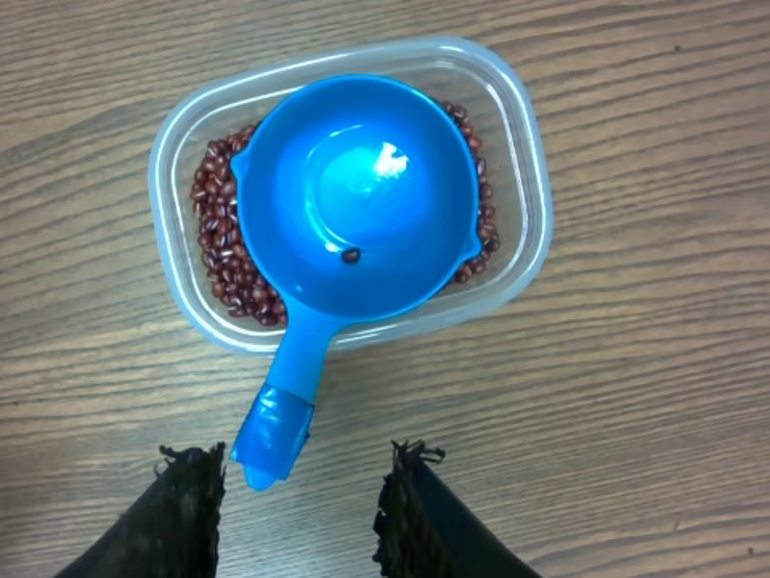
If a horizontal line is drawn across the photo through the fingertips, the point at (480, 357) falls above it.
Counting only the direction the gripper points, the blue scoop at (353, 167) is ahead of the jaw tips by 15 centimeters.
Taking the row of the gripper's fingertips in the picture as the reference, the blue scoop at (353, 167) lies above it.
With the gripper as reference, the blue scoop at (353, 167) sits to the right.
